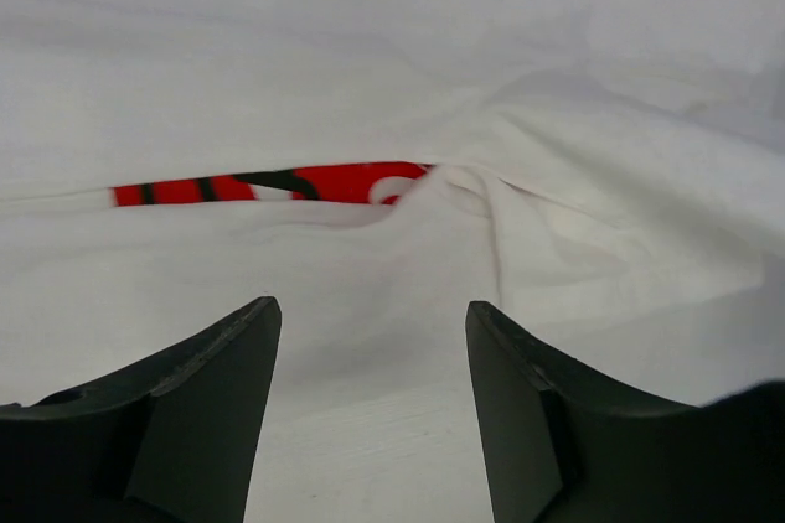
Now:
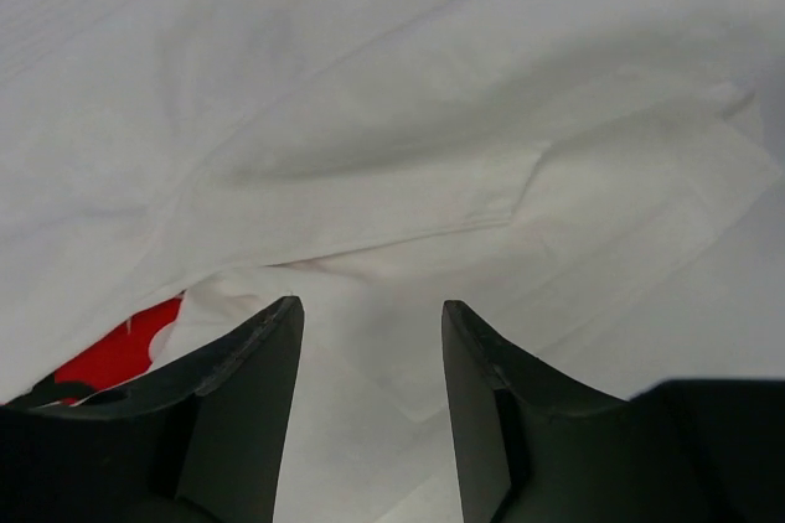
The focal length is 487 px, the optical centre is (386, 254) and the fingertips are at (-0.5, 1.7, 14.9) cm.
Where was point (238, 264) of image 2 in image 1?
[488, 169]
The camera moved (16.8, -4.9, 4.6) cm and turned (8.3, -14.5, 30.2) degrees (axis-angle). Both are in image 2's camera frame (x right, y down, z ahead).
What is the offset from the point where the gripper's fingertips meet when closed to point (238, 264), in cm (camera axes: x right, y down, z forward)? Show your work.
In image 1: (488, 169)
Lens distortion: small
Corrected for the turn = (488, 169) rotated by (-8.3, 14.5, -30.2) degrees = (573, 159)
Shift in x = 573 − 238 = 335 px
Pixels from centre = 573 − 386 = 187 px
Depth = (focal length × move right − pixels from centre × move ahead) / shift = (487 × 16.8 − 187 × 4.6) / 335 = (8181.6 − 860.2) / 335 = 7321.4 / 335 = 21.9 cm
Right of the camera = (x − centre x) × depth / focal length = (238 − 386) × 21.9 / 487 = -6.7 cm
Down from the camera = (y − centre y) × depth / focal length = (264 − 254) × 21.9 / 487 = 0.4 cm
Offset = (right, down, depth) − fingertips = (-6.7, 0.4, 21.9) − (-0.5, 1.7, 14.9) = (-6.2, -1.3, 7.0) cm
Between the fingers? no
